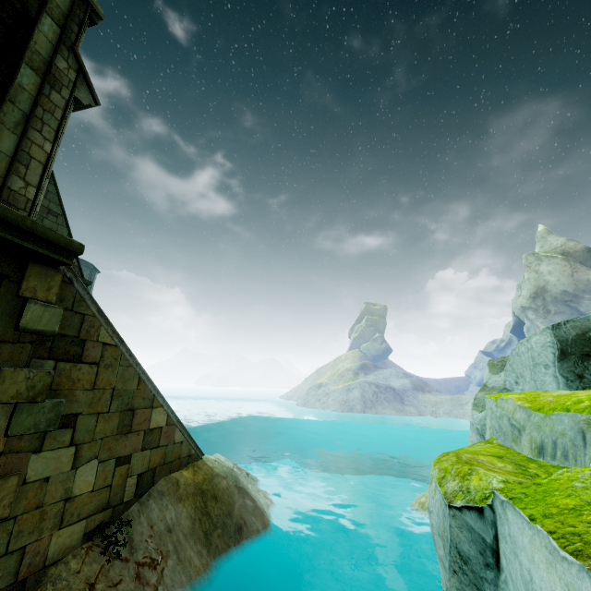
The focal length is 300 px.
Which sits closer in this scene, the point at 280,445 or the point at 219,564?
the point at 219,564

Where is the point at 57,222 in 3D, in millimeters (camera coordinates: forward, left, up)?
(10266, 8261, 2550)

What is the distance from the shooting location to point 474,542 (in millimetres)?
2723

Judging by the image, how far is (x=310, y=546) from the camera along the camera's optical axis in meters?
7.28

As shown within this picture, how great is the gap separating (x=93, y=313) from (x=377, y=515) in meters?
9.37

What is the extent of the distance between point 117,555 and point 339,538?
5.64 m

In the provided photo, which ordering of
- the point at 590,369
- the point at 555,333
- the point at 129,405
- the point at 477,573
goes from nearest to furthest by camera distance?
the point at 477,573
the point at 129,405
the point at 590,369
the point at 555,333

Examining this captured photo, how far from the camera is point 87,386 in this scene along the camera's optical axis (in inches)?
181

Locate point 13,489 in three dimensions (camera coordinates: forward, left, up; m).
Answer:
(3.60, 3.43, -2.37)

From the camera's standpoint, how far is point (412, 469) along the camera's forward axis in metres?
29.9

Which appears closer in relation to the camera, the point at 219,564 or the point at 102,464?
the point at 102,464

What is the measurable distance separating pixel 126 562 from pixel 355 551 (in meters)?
5.38

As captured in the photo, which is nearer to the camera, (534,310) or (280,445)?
(280,445)

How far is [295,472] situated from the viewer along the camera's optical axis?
12969 millimetres

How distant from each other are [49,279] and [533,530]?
575 cm

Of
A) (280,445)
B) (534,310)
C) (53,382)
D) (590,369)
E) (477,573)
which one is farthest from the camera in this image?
(534,310)

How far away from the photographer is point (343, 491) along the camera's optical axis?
1073cm

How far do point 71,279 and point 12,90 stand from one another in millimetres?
4363

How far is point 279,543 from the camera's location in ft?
22.1

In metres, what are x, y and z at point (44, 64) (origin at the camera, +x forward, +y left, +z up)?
(6.20, 5.26, 4.86)

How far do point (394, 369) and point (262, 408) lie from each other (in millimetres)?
32386

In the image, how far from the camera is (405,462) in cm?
3072

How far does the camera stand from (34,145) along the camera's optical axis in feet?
19.7
